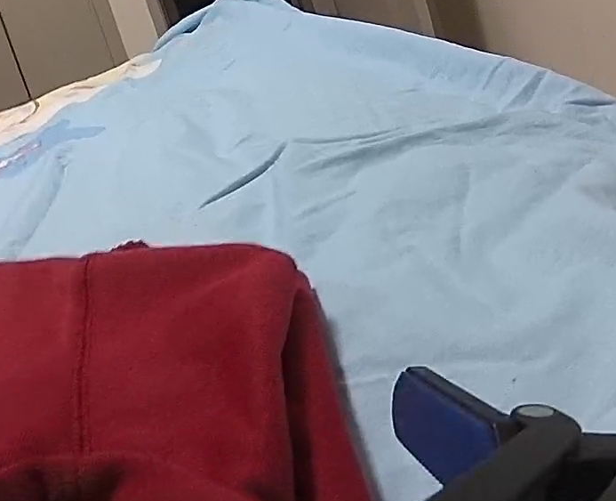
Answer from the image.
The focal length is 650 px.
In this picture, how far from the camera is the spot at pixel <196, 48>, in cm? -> 117.9 centimeters
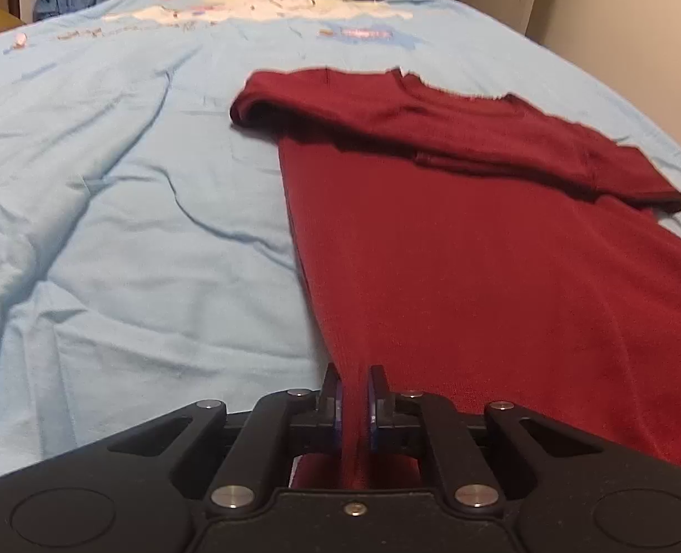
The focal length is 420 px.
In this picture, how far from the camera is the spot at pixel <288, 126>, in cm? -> 35.5 centimeters
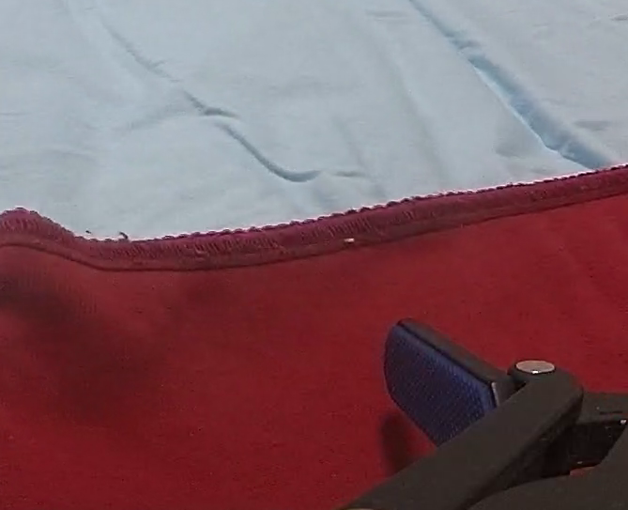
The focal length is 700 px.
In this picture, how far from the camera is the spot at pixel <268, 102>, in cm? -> 30.2 centimeters
